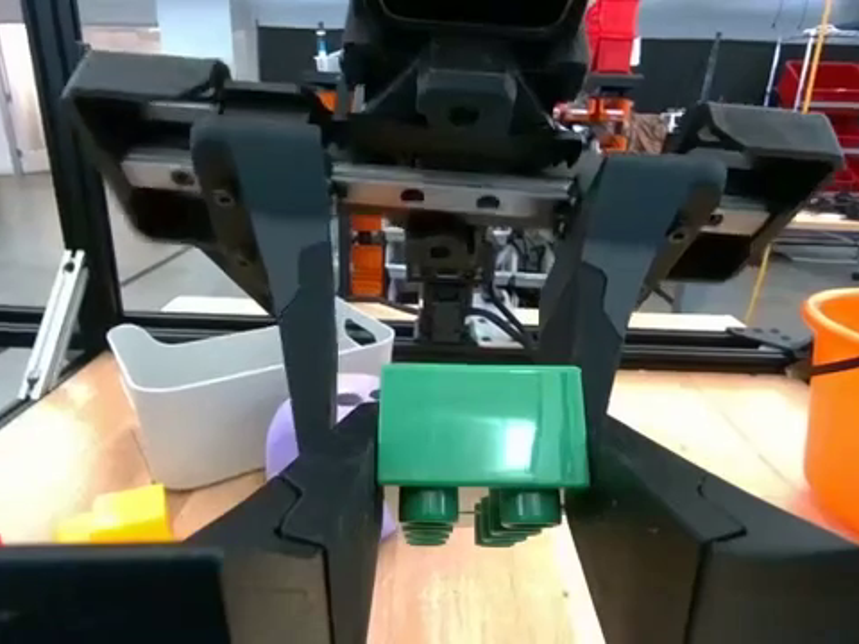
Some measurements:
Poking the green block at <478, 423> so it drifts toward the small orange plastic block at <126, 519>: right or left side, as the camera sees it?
right

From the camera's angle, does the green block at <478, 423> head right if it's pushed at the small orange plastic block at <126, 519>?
no

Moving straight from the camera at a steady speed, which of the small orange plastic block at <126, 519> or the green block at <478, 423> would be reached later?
the small orange plastic block

